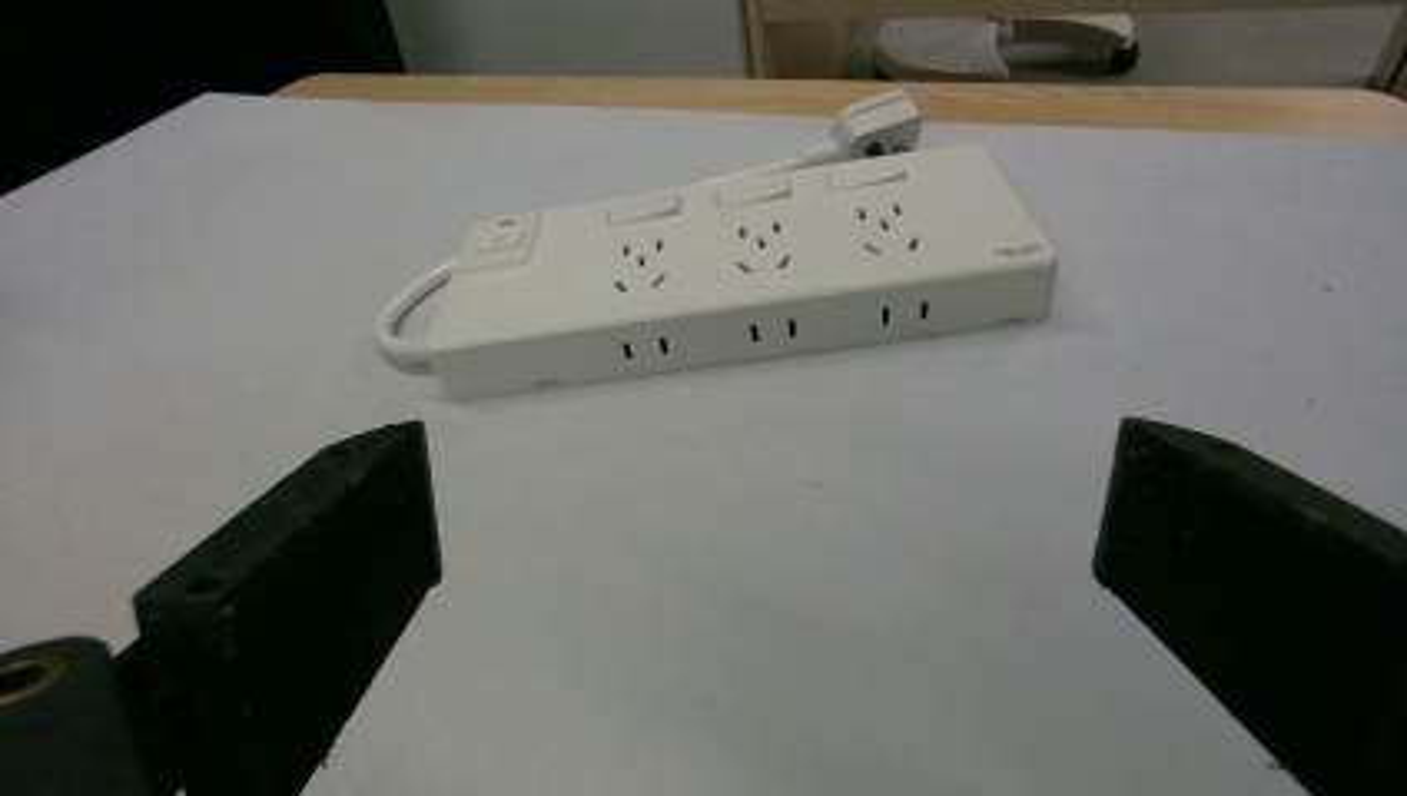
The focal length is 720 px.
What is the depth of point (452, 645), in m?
0.189
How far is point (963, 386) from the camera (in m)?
0.227
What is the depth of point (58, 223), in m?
0.453
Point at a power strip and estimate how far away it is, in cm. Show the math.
Pixel: (881, 250)
Edges: (441, 309), (1036, 228)
Size in the image = √((1036 − 441)² + (309 − 228)²) = 600 px
Physical size ≈ 20.9 cm
Distance from the camera = focal length × physical size ÷ size in the image = 720 × 20.9 ÷ 600 = 25.1 cm
